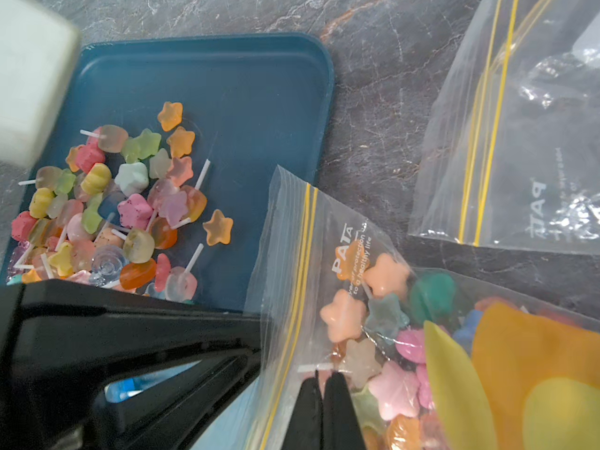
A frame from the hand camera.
**In terms of depth, which comes first from the camera: the spot at pixel (492, 445) or the spot at pixel (100, 0)?**
spot at pixel (492, 445)

**How far off is the spot at pixel (569, 188) from whoever took this picture in mm?**
138

**Let me know the depth of the spot at pixel (282, 126). (in mm)**
206

**From the camera, how far is the spot at pixel (78, 311) in mm?**
90

**whats closer to the camera the spot at pixel (472, 388) or the spot at pixel (241, 445)**
spot at pixel (472, 388)

**Could you work out the distance between the spot at pixel (241, 445) and the spot at pixel (492, 445) in mm?**
124

**What is the Euclidean distance between the spot at pixel (569, 188) and the spot at pixel (282, 126) in mm?**
158

